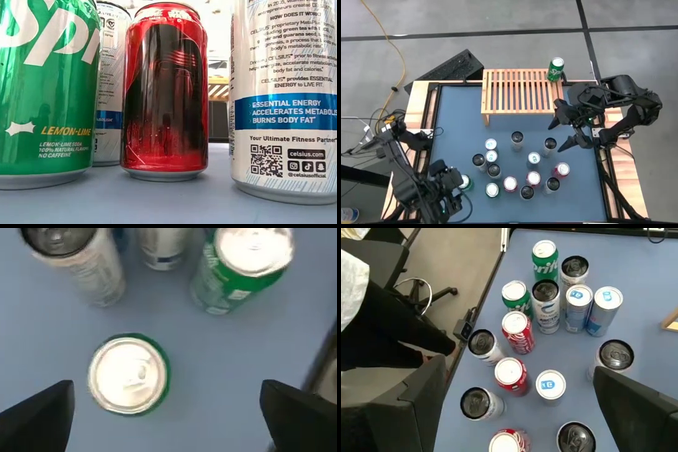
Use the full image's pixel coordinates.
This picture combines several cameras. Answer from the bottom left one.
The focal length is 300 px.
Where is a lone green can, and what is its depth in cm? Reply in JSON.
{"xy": [129, 375], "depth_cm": 21.5}
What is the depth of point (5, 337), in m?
0.339
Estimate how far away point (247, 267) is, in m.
0.218
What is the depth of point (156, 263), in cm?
32.1
